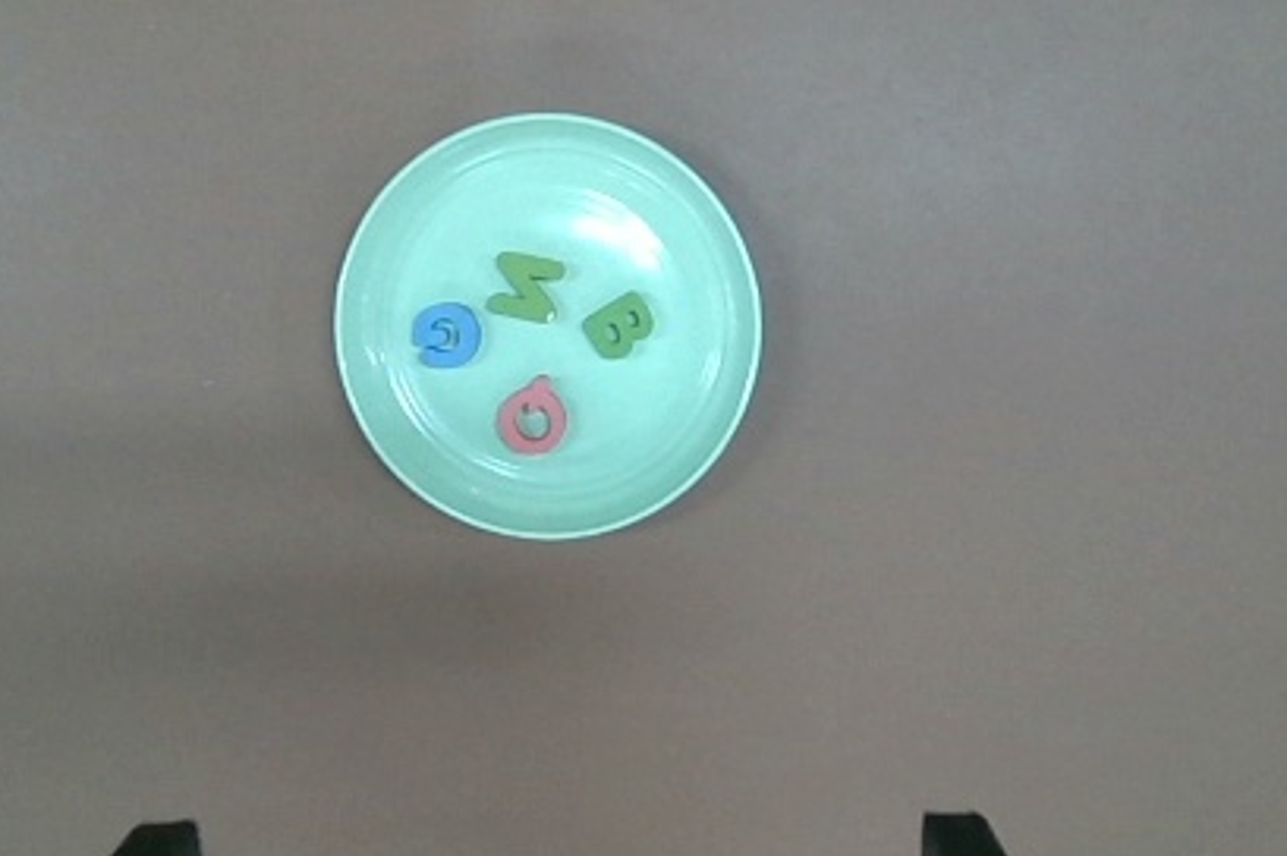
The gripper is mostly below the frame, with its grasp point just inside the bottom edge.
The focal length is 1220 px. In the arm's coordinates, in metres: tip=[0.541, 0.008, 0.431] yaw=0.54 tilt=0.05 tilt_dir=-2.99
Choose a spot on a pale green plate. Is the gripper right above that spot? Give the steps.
Pale green plate: pixel (668, 439)
Going straight down, the gripper lands at: (649, 431)
Offset right in the picture ≈ 0.010 m
Offset up in the picture ≈ -0.003 m
Picture right, in the arm's axes = (cos(yaw), sin(yaw)) = (cos(0.54), sin(0.54)) = (0.858, 0.514)
Picture up, in the arm's axes = (-sin(yaw), cos(yaw)) = (-0.514, 0.858)
Move = offset right × picture right + offset up × picture up = 0.010 × (0.858, 0.514) + (-0.003) × (-0.514, 0.858) = (0.010, 0.003) m
New position = tip + move = (0.541, 0.008) + (0.010, 0.003) = (0.551, 0.011) m
Distance to move = √(0.010² + 0.003²) = 0.010 m
Lined up (within 0.02 m)? 0.010 < 0.02, so yes
